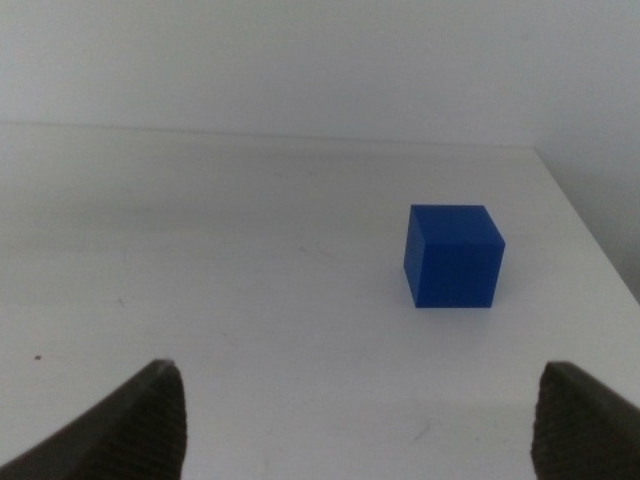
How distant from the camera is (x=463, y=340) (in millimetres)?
384

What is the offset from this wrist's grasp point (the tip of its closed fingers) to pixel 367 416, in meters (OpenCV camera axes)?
(0.017, 0.064, 0.207)

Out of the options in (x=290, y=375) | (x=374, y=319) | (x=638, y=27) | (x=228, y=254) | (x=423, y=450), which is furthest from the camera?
(x=638, y=27)

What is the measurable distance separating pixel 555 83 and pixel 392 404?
1.403ft

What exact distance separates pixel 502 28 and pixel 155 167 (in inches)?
14.18

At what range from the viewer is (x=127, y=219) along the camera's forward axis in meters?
0.474

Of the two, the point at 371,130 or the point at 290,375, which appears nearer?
the point at 290,375

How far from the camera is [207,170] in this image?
1.834 feet

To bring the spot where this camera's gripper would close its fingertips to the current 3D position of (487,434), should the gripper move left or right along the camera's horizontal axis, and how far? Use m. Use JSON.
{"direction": "right", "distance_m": 0.080}

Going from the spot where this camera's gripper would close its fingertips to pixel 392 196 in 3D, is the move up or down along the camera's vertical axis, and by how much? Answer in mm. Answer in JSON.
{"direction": "up", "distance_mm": 70}

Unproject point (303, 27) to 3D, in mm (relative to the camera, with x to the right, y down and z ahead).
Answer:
(-16, -211, 600)

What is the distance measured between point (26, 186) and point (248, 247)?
0.201 m

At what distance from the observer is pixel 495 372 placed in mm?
361

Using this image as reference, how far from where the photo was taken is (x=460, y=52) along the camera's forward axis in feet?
1.984

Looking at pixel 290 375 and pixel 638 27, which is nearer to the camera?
pixel 290 375

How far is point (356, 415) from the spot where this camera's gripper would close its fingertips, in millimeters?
218

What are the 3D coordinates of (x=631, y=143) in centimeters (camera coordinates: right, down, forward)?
(33.3, -10.4, 64.3)

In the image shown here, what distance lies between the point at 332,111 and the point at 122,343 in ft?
1.212

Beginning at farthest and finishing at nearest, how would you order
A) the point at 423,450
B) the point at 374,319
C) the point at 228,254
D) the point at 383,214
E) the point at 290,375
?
the point at 383,214 → the point at 228,254 → the point at 374,319 → the point at 290,375 → the point at 423,450

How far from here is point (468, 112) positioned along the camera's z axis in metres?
0.637

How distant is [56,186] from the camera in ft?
1.670

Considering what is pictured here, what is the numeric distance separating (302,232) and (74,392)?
212 millimetres

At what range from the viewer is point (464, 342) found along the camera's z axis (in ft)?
1.256

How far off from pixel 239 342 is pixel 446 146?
378 mm

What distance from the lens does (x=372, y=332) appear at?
1.262 feet

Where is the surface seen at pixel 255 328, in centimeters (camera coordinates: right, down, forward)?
(-4.0, 5.5, 37.8)

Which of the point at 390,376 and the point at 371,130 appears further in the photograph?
the point at 371,130
